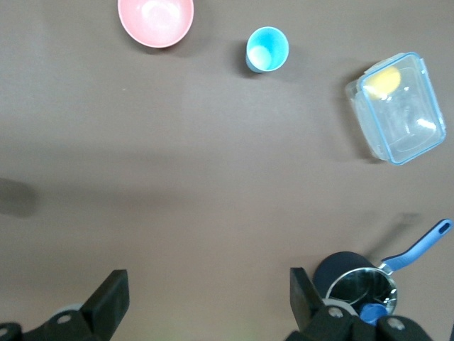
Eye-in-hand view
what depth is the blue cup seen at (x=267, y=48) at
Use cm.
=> around 55.6 cm
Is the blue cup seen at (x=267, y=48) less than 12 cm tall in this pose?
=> yes
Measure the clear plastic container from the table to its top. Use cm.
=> around 8.0 cm
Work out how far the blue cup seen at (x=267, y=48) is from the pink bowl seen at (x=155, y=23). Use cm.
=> around 22.7 cm
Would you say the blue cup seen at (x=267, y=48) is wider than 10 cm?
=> no
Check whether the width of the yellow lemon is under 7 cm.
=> yes
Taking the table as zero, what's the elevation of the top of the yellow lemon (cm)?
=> around 5.7 cm
